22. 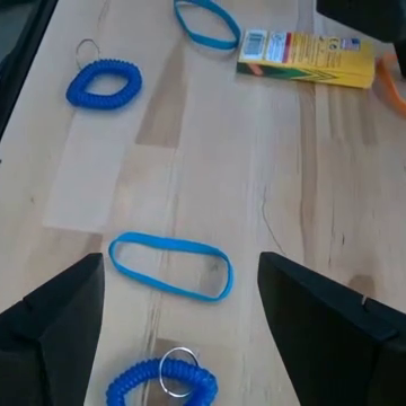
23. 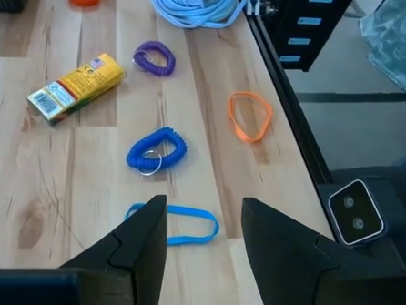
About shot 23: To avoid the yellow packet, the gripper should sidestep right.
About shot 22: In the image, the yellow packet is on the right.
